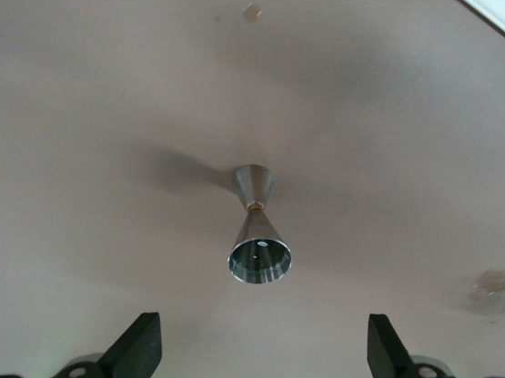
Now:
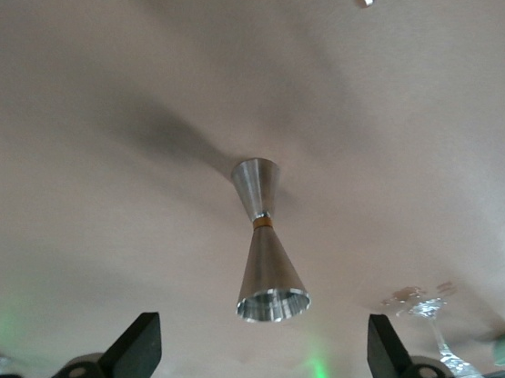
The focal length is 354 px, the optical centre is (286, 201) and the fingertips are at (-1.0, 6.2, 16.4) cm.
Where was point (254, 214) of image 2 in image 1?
[247, 205]
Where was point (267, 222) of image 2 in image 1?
[257, 206]
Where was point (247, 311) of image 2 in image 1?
[235, 272]
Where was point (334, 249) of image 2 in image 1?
[368, 239]
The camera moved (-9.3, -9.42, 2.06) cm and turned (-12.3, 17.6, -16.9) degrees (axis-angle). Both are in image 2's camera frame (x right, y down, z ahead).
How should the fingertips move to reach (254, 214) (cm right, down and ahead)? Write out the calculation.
In image 1: (247, 205)
Lens distortion: small
Without the rotation = (247, 205) rotated by (12.3, -17.6, 16.9) degrees = (141, 95)
Parallax in y = 95 − 214 = -119 px
Pixels from centre = 95 − 201 = -106 px
Depth = (focal length × move down − pixels from centre × move ahead) / parallax = (354 × (-9.42) − (-106) × 2.06) / (-119) = (-3334.68 − (-218.36)) / (-119) = -3116.32 / (-119) = 26.2 cm
Right of the camera = (x − centre x) × depth / focal length = (254 − 286) × 26.2 / 354 = -2.4 cm
Down from the camera = (y − centre y) × depth / focal length = (214 − 201) × 26.2 / 354 = 1.0 cm
Offset = (right, down, depth) − fingertips = (-2.4, 1.0, 26.2) − (-1.0, 6.2, 16.4) = (-1.4, -5.2, 9.8) cm
Is that point where the fingertips would close? no
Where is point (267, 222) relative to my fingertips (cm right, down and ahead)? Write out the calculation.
In image 1: (257, 206)
Lens distortion: small
Without the rotation = (257, 206) rotated by (12.3, -17.6, 16.9) degrees = (152, 100)
Parallax in y = 100 − 222 = -122 px
Pixels from centre = 100 − 201 = -101 px
Depth = (focal length × move down − pixels from centre × move ahead) / parallax = (354 × (-9.42) − (-101) × 2.06) / (-122) = (-3334.68 − (-208.06)) / (-122) = -3126.62 / (-122) = 25.6 cm
Right of the camera = (x − centre x) × depth / focal length = (267 − 286) × 25.6 / 354 = -1.4 cm
Down from the camera = (y − centre y) × depth / focal length = (222 − 201) × 25.6 / 354 = 1.5 cm
Offset = (right, down, depth) − fingertips = (-1.4, 1.5, 25.6) − (-1.0, 6.2, 16.4) = (-0.4, -4.7, 9.2) cm
Is that point where the fingertips would close? no
